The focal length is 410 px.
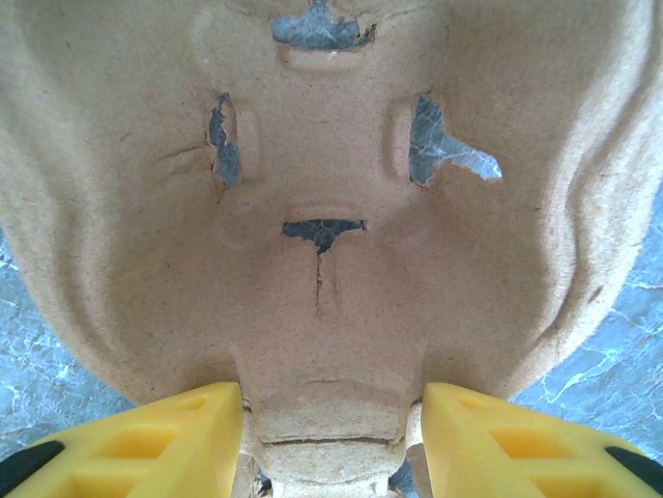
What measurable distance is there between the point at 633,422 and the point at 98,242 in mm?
182

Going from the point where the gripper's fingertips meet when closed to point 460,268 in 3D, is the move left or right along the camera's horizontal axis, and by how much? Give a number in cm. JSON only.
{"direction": "right", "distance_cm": 2.8}

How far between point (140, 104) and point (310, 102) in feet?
0.118

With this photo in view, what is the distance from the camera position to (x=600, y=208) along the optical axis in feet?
0.209

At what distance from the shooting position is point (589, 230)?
66mm

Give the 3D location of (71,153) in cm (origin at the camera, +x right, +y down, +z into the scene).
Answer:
(-4.0, -1.5, 6.4)

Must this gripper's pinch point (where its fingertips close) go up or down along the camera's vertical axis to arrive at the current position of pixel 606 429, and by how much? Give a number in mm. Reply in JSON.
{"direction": "down", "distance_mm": 31}

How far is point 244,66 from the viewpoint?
0.087m

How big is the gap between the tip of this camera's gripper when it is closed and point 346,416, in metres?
0.012

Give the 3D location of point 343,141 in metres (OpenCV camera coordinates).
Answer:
(0.004, -0.025, 0.096)

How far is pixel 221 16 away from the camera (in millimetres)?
81

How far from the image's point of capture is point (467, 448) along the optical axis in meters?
0.065

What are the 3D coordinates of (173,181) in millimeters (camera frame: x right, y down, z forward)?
(-32, -14, 85)

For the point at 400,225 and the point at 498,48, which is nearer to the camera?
the point at 498,48

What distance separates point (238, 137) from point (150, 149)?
0.022 m

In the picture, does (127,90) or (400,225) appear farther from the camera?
(400,225)

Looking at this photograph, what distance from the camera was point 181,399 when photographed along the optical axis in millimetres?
79

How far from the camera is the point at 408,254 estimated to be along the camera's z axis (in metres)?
0.099

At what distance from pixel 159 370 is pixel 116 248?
0.087 ft

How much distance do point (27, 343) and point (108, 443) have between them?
0.079 meters

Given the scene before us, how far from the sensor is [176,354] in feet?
0.277

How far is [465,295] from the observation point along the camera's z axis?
0.088 m

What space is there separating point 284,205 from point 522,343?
0.061m

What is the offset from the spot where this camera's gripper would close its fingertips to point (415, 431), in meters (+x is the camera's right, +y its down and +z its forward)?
(0.019, 0.005, -0.004)
